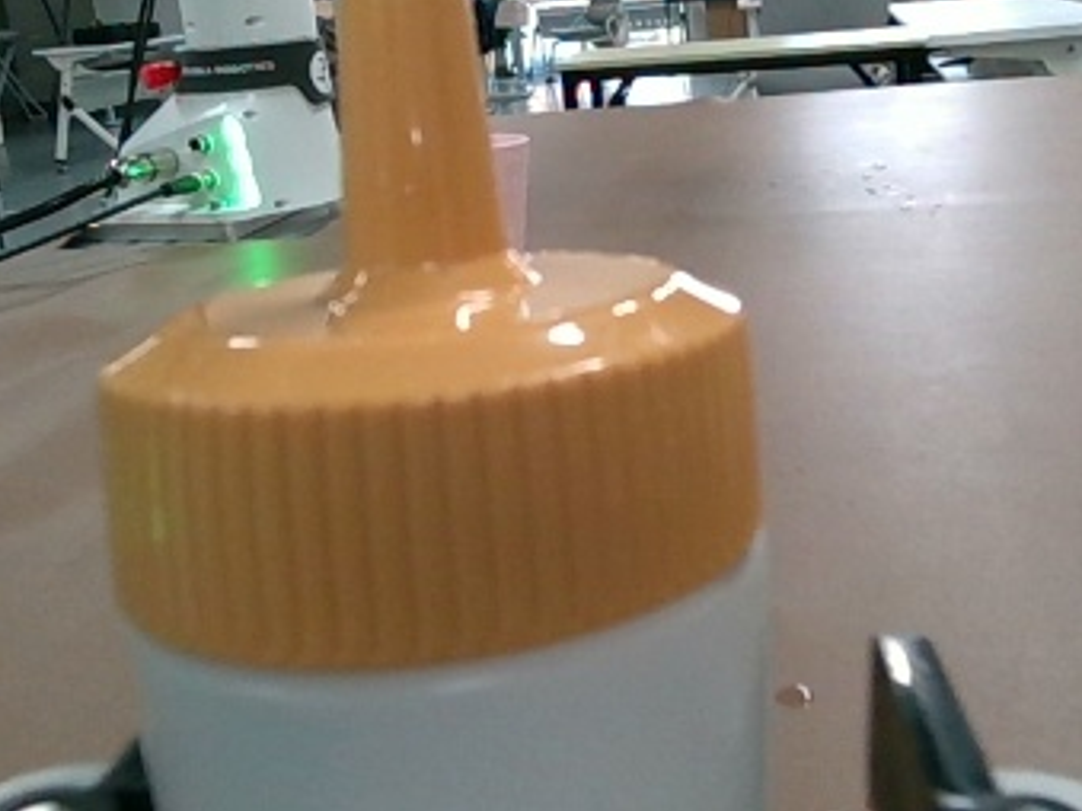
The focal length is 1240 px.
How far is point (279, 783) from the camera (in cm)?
9.4
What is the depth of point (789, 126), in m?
1.393
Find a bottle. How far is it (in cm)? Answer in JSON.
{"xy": [458, 672], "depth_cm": 9.1}
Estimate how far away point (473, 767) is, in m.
0.092
